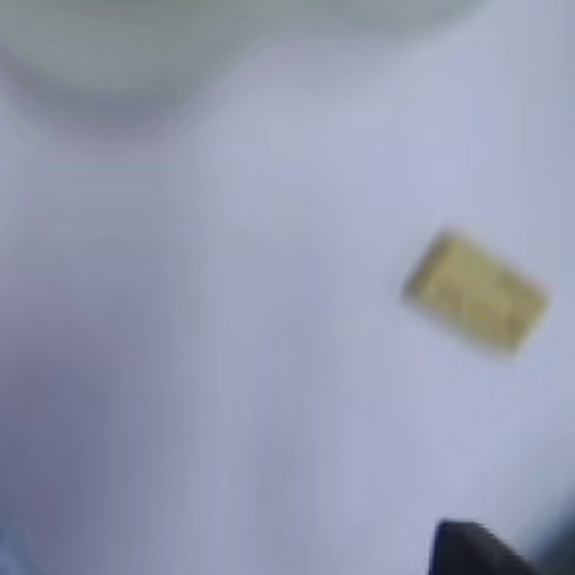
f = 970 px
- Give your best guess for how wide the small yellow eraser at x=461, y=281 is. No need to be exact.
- approximately 2 cm
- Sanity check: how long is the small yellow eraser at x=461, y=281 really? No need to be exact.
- approximately 3 cm
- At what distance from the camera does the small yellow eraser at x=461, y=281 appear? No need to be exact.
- approximately 24 cm
